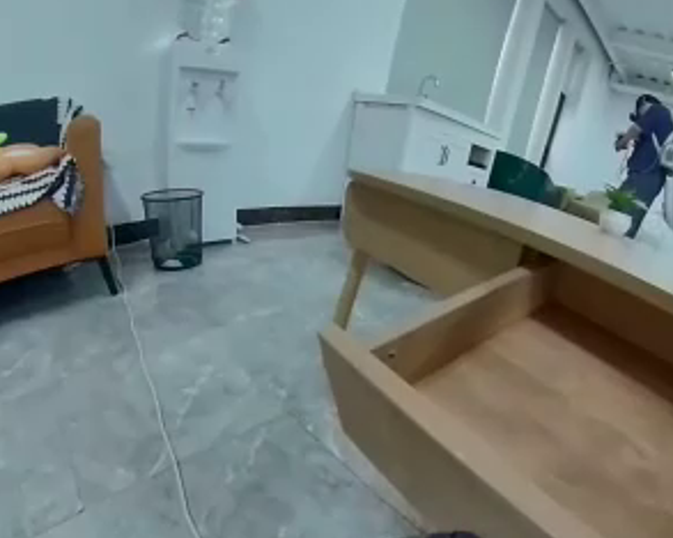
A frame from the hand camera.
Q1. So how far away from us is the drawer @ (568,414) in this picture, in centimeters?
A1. 22.1 centimeters.

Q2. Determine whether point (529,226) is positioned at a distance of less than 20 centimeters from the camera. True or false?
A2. False.

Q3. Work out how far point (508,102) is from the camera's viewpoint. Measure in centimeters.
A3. 314.7 centimeters.

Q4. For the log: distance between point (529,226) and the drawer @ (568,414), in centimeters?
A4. 20.9 centimeters.

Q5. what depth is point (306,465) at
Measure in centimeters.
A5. 53.8 centimeters.

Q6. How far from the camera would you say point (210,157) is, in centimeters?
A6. 152.8 centimeters.

